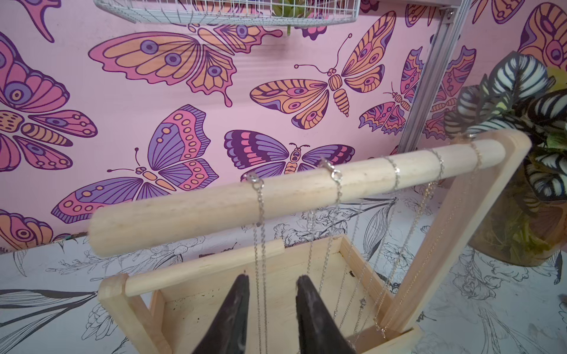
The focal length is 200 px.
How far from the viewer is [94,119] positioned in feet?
1.12

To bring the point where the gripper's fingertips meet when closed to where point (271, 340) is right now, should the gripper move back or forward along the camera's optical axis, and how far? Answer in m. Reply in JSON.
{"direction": "forward", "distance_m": 0.150}

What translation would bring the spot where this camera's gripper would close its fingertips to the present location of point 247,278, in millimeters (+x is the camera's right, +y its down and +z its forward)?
(-12, -5, -4)

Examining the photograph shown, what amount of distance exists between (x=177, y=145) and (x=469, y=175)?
43.0 cm

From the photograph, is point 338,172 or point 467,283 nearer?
point 338,172

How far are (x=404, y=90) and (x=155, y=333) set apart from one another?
0.70 meters

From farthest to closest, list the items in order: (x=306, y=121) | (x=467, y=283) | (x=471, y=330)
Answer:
(x=306, y=121) → (x=467, y=283) → (x=471, y=330)

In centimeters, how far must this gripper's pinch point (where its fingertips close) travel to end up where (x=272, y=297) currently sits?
22.7

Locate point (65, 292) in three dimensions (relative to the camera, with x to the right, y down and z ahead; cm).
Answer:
(-30.6, 16.5, 29.1)

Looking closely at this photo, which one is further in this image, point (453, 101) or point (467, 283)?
point (453, 101)

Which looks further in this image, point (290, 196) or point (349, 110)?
point (349, 110)

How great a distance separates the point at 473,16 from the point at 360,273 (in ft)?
1.96

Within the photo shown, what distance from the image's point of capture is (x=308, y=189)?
0.282ft

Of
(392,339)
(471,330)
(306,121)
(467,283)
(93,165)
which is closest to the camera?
(392,339)

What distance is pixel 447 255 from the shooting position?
16.6 centimetres

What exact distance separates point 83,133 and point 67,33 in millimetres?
141

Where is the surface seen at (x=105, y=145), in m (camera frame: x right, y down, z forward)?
(-0.306, -0.048, 0.361)

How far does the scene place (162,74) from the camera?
13.70 inches

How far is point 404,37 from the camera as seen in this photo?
0.48m

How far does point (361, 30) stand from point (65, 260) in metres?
0.70

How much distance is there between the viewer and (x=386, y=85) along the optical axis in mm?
527

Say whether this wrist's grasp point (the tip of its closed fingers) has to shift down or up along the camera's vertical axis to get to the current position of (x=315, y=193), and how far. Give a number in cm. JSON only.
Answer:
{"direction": "up", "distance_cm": 4.2}

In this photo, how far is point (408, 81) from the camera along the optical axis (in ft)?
1.79

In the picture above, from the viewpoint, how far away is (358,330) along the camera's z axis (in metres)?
0.26

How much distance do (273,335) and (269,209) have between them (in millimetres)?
244

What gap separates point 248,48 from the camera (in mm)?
377

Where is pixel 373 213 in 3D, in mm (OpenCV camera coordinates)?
(222, 84, 445)
